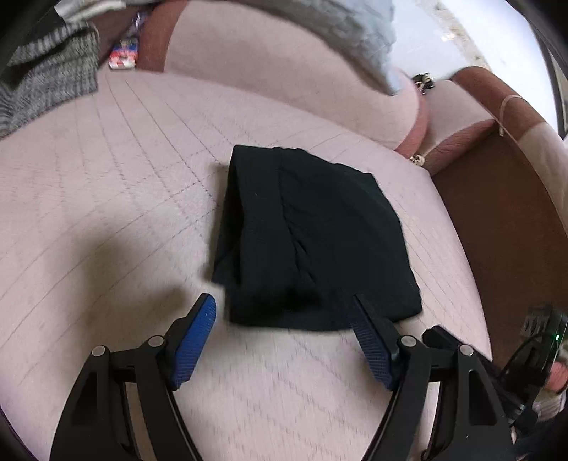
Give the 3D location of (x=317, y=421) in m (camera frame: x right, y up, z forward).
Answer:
(0.031, -0.160, 0.138)

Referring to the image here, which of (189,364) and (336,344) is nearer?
(189,364)

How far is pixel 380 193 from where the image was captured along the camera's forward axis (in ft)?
0.885

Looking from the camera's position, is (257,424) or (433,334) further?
(433,334)

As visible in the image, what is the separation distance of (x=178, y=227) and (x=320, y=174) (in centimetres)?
13.8

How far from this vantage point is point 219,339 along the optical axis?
0.149 meters

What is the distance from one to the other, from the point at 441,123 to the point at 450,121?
0.124ft

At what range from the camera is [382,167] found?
415 mm

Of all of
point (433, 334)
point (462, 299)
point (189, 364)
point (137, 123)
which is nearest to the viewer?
point (189, 364)

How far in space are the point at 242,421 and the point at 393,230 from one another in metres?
0.239

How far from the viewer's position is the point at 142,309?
0.433 feet

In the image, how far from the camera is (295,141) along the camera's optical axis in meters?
0.314

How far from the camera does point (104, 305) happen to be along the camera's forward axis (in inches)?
4.63

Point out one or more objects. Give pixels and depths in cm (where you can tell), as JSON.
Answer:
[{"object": "black pants", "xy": [312, 241], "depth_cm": 16.9}, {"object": "brown armrest", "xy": [497, 198]}, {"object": "grey checked garment", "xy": [46, 78]}, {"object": "pink quilted seat cushion", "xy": [106, 177], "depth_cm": 16.0}, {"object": "pink backrest", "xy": [266, 64], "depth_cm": 33.6}]

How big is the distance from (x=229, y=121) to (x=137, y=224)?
0.202 metres

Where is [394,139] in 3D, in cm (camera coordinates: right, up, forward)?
(31.1, 27.2, 50.5)

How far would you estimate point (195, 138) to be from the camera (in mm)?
234

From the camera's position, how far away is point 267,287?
0.481 feet
